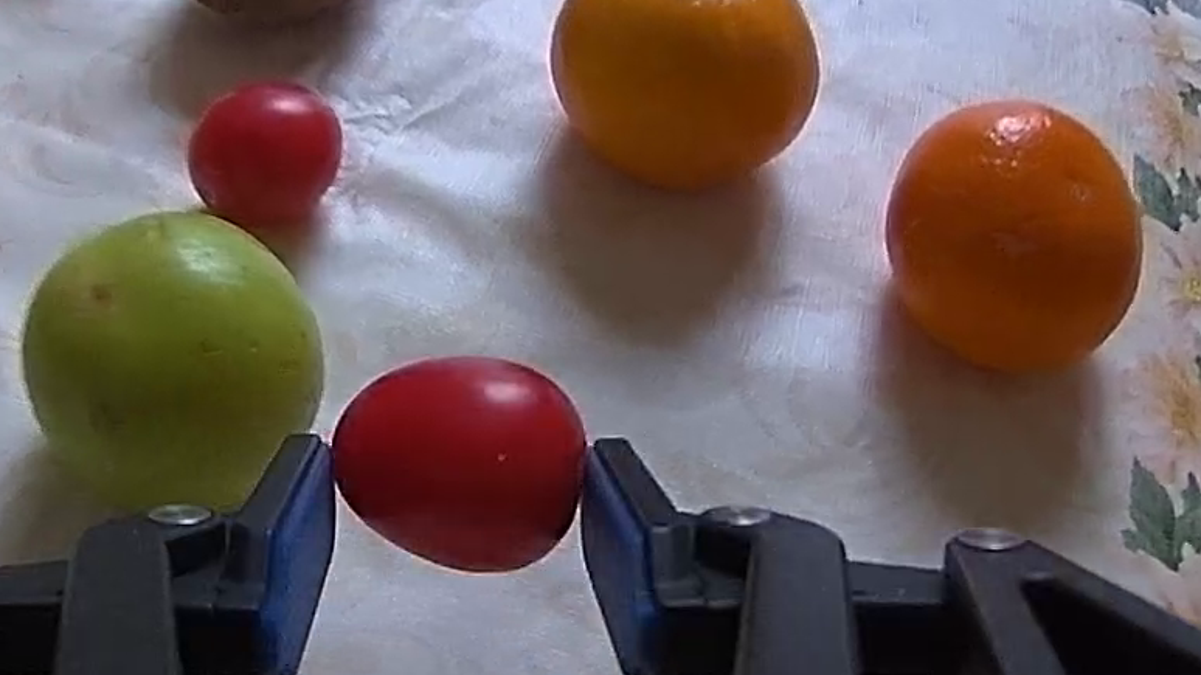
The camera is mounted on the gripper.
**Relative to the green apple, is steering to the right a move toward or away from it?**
Away from.

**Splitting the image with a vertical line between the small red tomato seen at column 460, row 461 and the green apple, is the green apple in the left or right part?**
Left.

